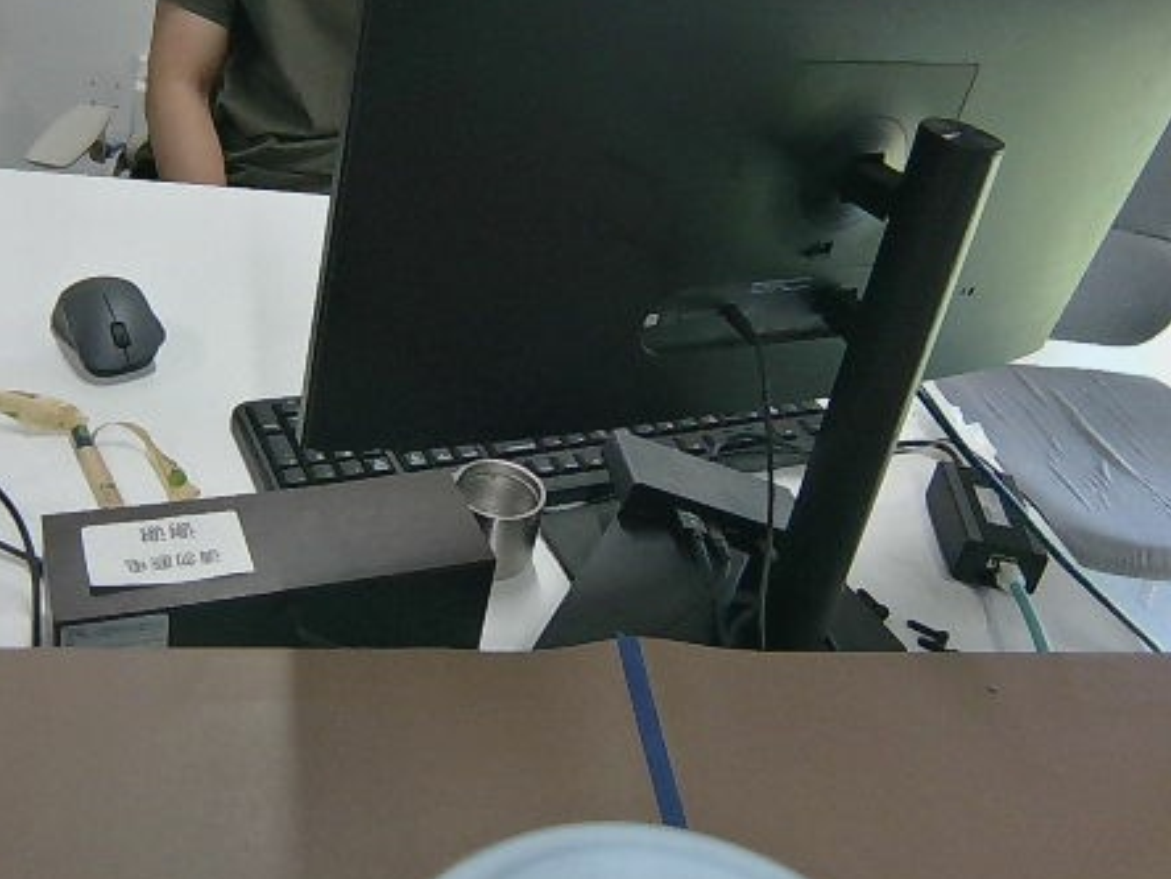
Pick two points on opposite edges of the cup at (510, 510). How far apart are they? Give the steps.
Actual size ~ 6.6 cm
Endpoints: (489, 460), (531, 559)
Apparent size = sqrt((531 - 489)**2 + (559 - 460)**2) = 108 px
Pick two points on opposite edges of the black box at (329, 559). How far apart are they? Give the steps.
Actual size ~ 22.6 cm
Endpoints: (48, 559), (491, 559)
Apparent size = 491 - 48 = 443 px
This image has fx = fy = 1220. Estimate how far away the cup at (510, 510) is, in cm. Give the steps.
Distance = focal length * actual size / apparent size = 1220 * 6.6 / 108 = 74.6 cm
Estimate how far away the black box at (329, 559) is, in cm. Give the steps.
Distance = focal length * actual size / apparent size = 1220 * 22.6 / 443 = 62.2 cm
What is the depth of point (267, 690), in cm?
51.0
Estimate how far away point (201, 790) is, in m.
0.463
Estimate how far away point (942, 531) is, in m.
0.844
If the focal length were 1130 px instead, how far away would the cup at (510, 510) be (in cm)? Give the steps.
Distance = focal length * actual size / apparent size = 1130 * 6.6 / 108 = 69.1 cm
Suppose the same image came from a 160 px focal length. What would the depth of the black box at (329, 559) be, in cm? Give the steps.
Distance = focal length * actual size / apparent size = 160 * 22.6 / 443 = 8.2 cm
